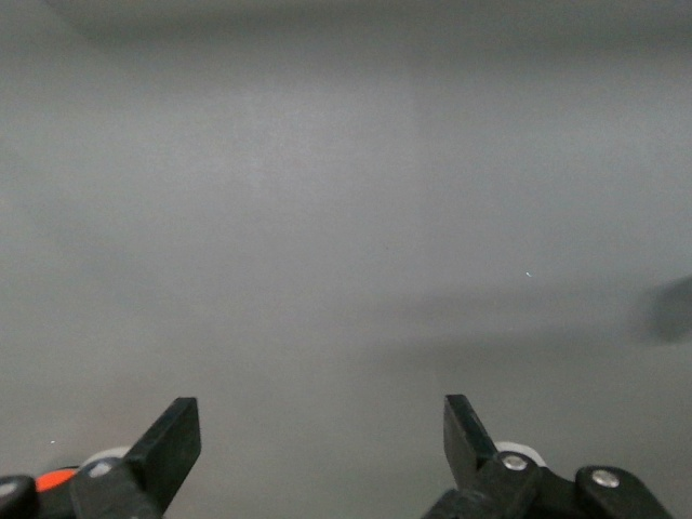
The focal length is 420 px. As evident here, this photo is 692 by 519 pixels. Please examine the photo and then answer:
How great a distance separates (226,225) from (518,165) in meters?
0.39

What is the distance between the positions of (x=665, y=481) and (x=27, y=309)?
3.071ft

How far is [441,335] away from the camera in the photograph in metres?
0.57

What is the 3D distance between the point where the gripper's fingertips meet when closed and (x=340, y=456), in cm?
48.9

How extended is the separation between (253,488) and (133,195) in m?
0.45

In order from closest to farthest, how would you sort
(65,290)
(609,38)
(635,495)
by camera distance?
(635,495) → (609,38) → (65,290)

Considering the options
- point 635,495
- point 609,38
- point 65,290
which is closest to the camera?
point 635,495

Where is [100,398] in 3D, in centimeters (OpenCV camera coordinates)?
(-36.2, 19.5, 60.2)

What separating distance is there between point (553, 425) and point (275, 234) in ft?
1.54

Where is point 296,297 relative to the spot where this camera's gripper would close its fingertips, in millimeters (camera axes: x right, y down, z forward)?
(-61, -16, 408)

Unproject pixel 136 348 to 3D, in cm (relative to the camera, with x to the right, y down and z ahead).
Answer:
(-30.1, 12.0, 59.0)

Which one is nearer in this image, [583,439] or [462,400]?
[462,400]

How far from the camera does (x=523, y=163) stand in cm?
53.8

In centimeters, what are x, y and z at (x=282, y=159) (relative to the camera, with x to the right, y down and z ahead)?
(-8.7, -13.7, 54.8)

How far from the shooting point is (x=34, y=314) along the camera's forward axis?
58.7cm

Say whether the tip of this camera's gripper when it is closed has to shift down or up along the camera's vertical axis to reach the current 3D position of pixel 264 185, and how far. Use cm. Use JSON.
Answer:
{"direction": "up", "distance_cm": 16.6}

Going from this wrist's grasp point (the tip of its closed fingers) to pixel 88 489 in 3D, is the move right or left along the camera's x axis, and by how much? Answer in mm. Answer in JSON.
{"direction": "left", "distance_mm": 52}

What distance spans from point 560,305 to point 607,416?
176 mm

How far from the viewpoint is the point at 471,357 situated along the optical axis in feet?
1.89

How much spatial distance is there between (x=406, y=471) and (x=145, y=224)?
0.51 metres

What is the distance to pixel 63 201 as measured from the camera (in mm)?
564

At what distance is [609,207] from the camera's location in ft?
1.78

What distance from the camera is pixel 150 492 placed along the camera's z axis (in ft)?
0.38

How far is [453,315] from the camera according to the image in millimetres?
569

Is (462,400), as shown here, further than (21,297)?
No

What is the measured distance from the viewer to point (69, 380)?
0.60 m
